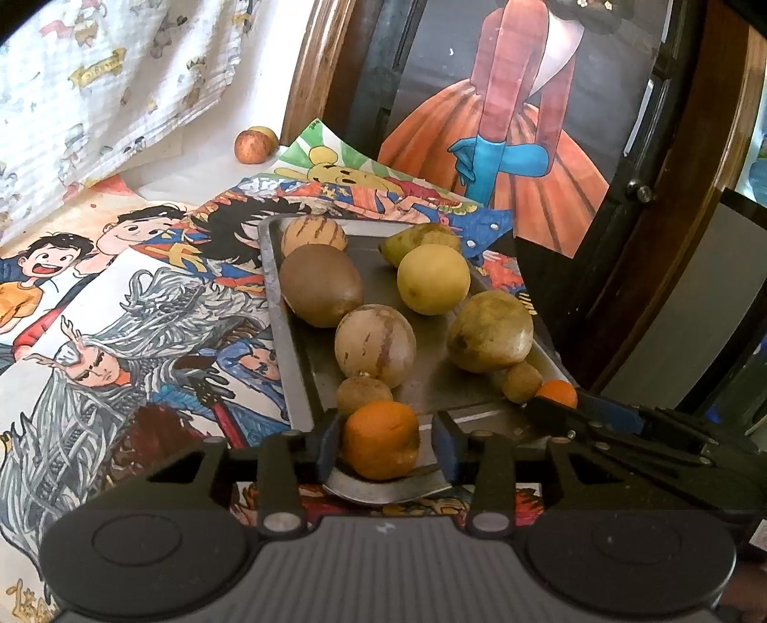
- How far back from the lens is the metal tray near column 302, row 360? Roughly is fine.
- Around 0.20 metres.
- What depth does the camera see the yellow round fruit near column 432, row 275 at? Roughly is fine.
- Around 0.26 metres.
- Does the yellow round fruit near column 432, row 275 surpass 0.035 metres in width? Write 1 for yes and 0 for no.
- 1
- What's the straight distance from the metal tray near column 302, row 360 over to the grey-haired figure drawing near column 121, row 368? Roughly is fine.
- Around 0.11 metres.
